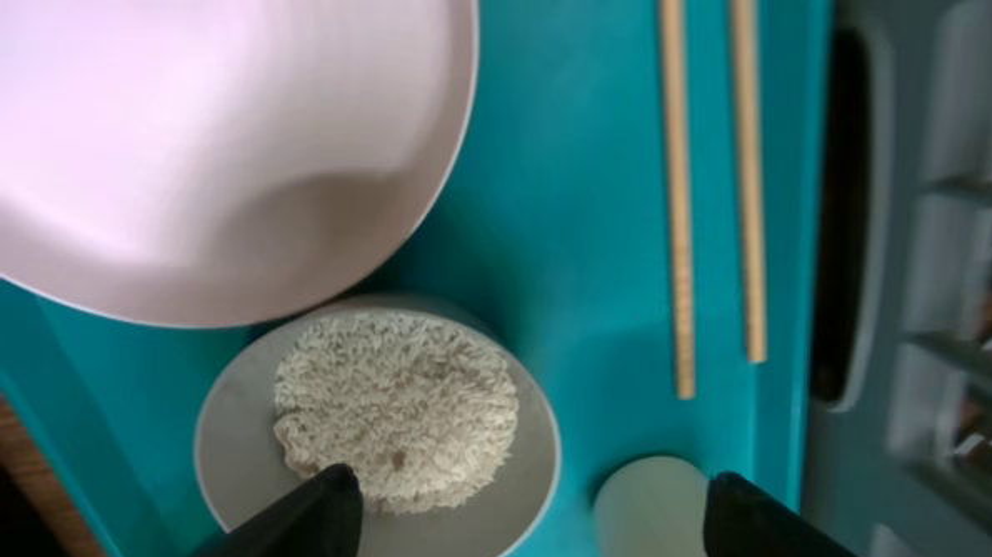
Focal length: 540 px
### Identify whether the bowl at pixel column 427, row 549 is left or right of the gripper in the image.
left

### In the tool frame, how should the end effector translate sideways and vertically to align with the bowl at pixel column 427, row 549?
left 4.2 centimetres and down 11.2 centimetres

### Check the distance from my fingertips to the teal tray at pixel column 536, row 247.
12.8 centimetres

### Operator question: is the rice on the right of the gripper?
no

